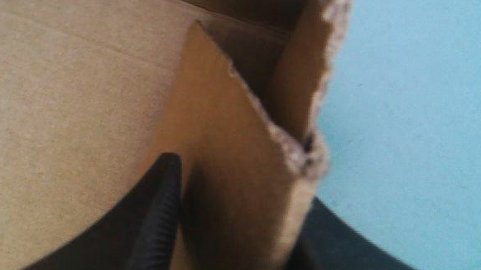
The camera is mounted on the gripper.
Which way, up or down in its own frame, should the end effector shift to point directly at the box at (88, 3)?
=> It's up.
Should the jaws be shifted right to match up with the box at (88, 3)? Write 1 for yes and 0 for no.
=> 0
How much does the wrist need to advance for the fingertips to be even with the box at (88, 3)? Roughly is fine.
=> The box at (88, 3) is 10 cm ahead.
